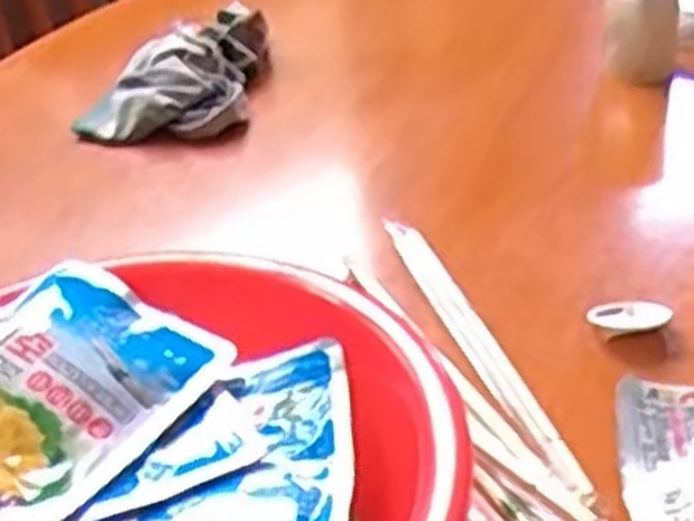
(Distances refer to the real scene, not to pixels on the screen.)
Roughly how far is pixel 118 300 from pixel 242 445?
0.280 ft

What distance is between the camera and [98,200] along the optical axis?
0.659 meters

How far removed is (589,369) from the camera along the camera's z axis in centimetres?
47.6

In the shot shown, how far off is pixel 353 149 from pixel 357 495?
1.092 ft

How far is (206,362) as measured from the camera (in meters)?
0.415

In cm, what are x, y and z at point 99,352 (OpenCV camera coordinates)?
(-9.0, 3.3, 40.5)

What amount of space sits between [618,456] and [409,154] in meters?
0.279

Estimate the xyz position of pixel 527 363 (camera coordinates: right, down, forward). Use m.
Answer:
(0.078, 0.045, 0.480)

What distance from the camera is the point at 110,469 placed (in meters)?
0.376

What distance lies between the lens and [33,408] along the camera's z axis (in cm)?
38.5

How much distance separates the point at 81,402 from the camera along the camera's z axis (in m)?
0.389

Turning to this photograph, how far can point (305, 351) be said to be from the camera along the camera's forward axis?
0.415 metres

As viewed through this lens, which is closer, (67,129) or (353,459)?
(353,459)

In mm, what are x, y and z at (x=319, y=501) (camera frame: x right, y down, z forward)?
(-9, 79, 365)

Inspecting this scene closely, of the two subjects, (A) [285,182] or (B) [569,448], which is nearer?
(B) [569,448]

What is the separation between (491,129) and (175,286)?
301 millimetres

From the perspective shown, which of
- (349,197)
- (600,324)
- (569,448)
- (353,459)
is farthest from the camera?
(349,197)

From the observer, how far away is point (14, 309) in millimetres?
422

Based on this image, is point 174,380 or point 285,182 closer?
point 174,380

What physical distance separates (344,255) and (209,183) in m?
0.123

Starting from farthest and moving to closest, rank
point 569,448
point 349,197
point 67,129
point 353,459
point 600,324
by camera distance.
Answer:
1. point 67,129
2. point 349,197
3. point 600,324
4. point 569,448
5. point 353,459

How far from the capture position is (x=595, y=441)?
1.437ft

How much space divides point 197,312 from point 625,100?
382 millimetres
